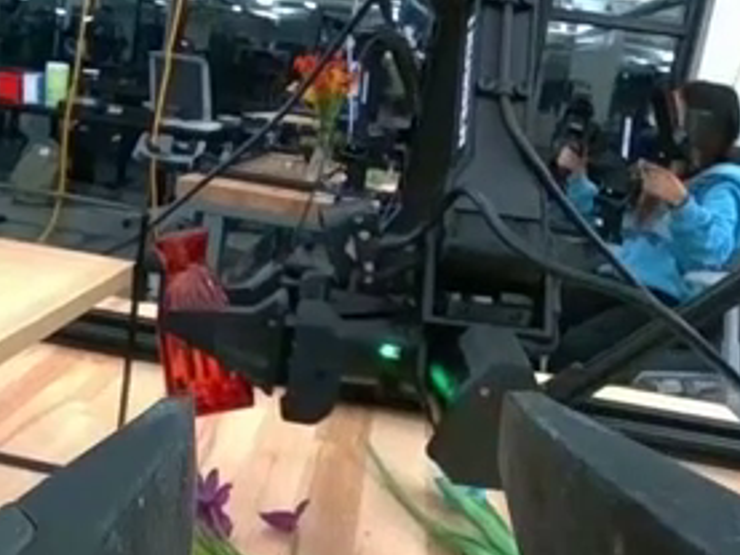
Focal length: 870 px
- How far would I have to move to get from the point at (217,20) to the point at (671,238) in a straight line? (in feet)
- 9.5 feet
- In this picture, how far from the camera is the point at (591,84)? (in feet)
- 15.7 feet
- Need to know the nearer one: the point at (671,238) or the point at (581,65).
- the point at (671,238)
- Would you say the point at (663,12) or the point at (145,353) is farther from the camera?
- the point at (663,12)
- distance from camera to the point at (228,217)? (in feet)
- 7.0 feet
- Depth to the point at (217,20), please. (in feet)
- 14.8 feet
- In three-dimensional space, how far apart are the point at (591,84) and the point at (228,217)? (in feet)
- 10.5 feet
